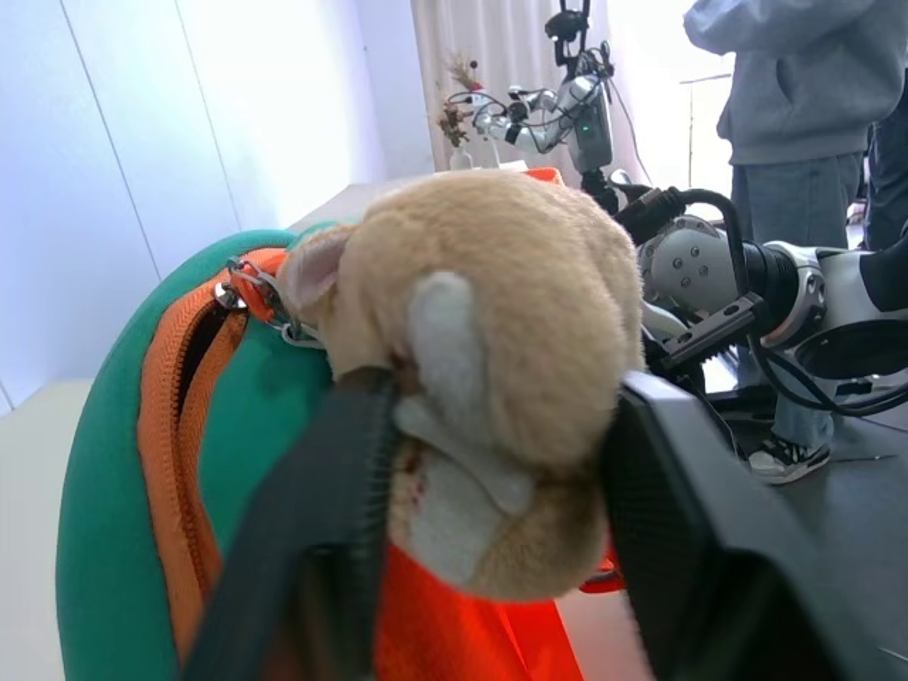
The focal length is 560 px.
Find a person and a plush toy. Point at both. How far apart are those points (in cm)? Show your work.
Person: at (795, 87), depth ≈ 100.5 cm
Plush toy: at (497, 311), depth ≈ 8.0 cm
Gap across the image ≈ 76.9 cm
Depth gap = 100.5 - 8.0 = 92.5 cm
Straight-line distance = sqrt(gap across the image^2 + depth gap^2) = sqrt(76.9^2 + 92.5^2) = 120.3 cm
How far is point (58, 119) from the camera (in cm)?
72.1
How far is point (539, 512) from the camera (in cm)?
8.8
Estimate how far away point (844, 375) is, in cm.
35.2
